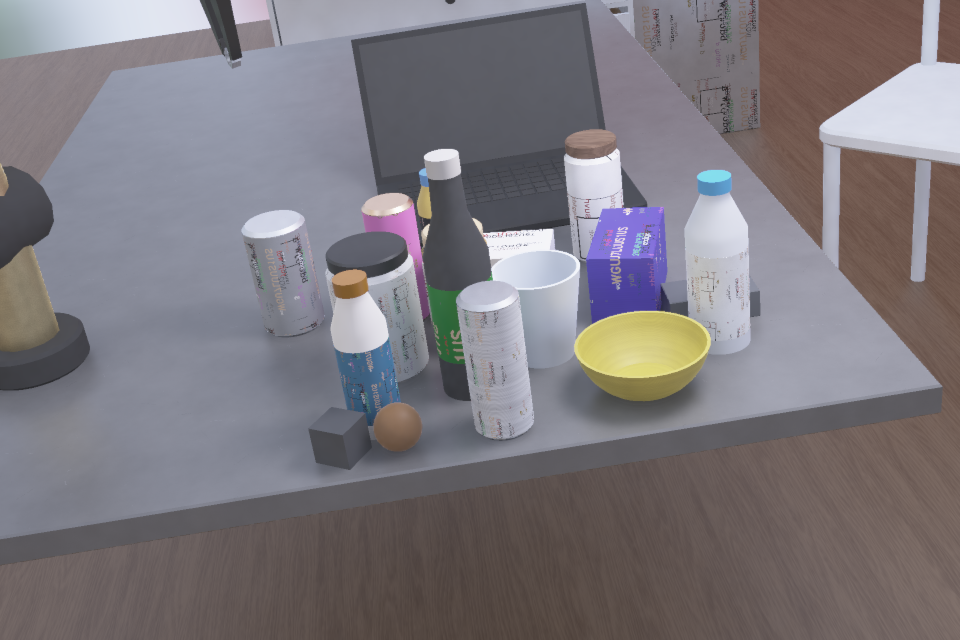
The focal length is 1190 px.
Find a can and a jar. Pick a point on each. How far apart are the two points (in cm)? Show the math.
Can: at (495, 359), depth ≈ 99.8 cm
Jar: at (591, 183), depth ≈ 127.7 cm
Difference in the image plane ≈ 20.9 cm
Depth difference = 127.7 − 99.8 = 27.9 cm
Distance = √(difference in the image plane² + depth difference²) = √(20.9² + 27.9²) = 34.9 cm
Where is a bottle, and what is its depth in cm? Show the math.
Pixel: (451, 264)
Edge pixels: (426, 279), (491, 269)
Apparent size = √((491 − 426)² + (279 − 269)²) = 66 px
Actual size ≈ 5.8 cm
Distance = focal length × actual size / apparent size = 1190 × 5.8 / 66 = 104.6 cm
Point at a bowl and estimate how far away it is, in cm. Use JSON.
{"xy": [643, 353], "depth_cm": 112.2}
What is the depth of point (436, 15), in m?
2.926
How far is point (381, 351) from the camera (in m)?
1.035
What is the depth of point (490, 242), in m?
1.237
